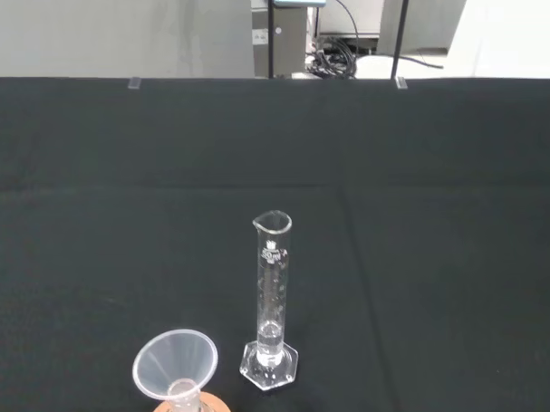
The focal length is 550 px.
Which is at less depth: the spot at pixel [90, 407] or the spot at pixel [477, 35]? Answer: the spot at pixel [90, 407]
Is the spot at pixel [471, 232] nearer to the point the photo was taken from than the spot at pixel [83, 11]? (Y/N) Answer: Y
So how far away from us is the spot at pixel [265, 162] in this picture? Answer: 840 mm
If you measured from the camera, would the spot at pixel [18, 160] or the spot at pixel [354, 372] be closer? Answer: the spot at pixel [354, 372]
Work out how far the spot at pixel [477, 35] is from the spot at pixel [471, 232]. Answer: 1130 mm
How far does the spot at pixel [265, 162] sit from the spot at pixel [18, 160]? Answer: 364 mm
